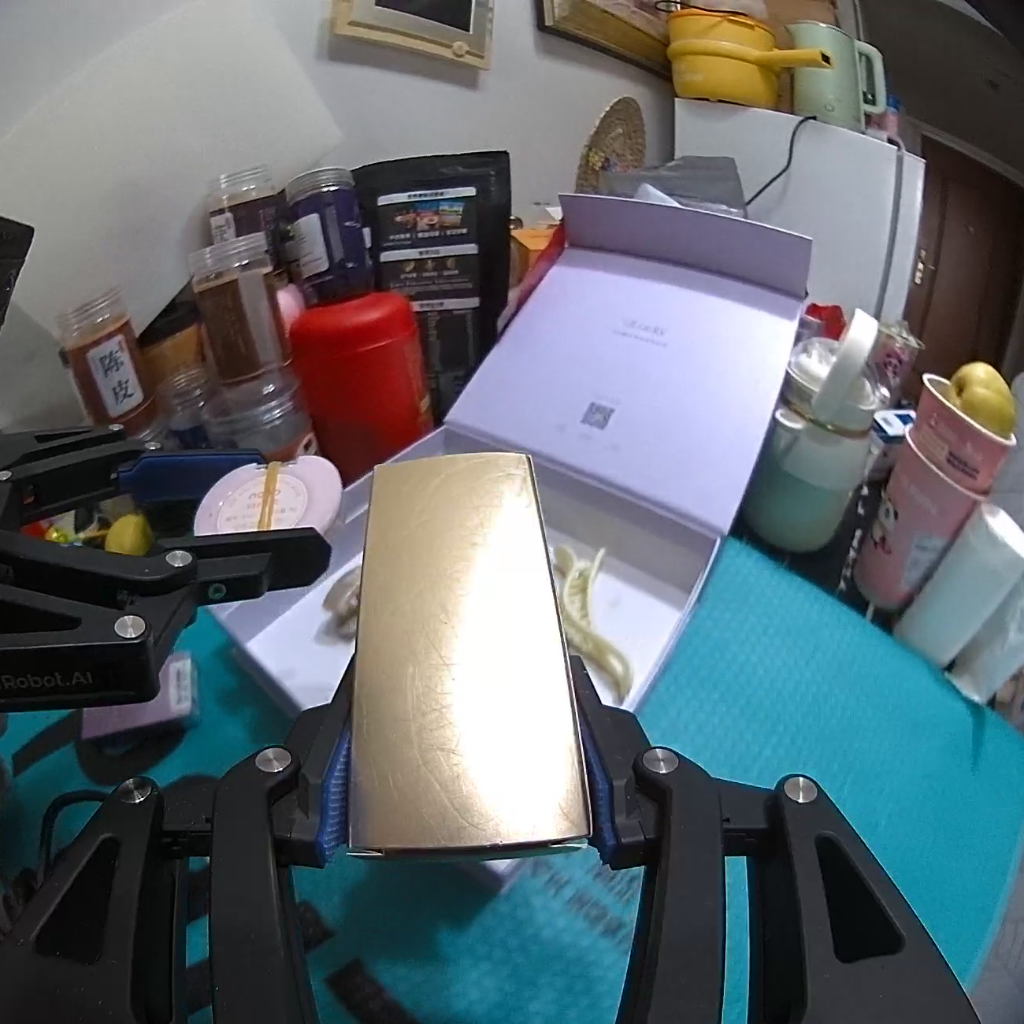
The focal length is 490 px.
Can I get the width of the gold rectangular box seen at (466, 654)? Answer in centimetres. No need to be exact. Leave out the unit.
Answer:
4
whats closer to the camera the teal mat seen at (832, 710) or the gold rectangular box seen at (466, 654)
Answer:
gold rectangular box
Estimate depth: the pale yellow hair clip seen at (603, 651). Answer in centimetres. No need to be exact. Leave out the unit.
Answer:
26
